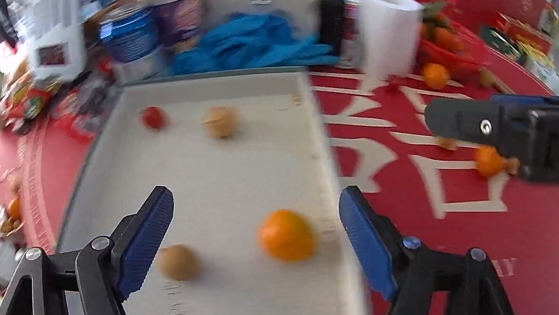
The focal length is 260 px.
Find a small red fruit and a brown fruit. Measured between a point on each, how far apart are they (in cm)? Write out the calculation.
Small red fruit: pixel (153, 117), depth ≈ 25.3 cm
Brown fruit: pixel (179, 262), depth ≈ 14.5 cm
Gap in the image plane ≈ 11.1 cm
Depth gap = 25.3 - 14.5 = 10.8 cm
Total distance = sqrt(gap in the image plane^2 + depth gap^2) = sqrt(11.1^2 + 10.8^2) = 15.5 cm
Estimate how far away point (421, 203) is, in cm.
17.9
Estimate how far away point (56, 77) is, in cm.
27.2
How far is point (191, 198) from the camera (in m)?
0.20
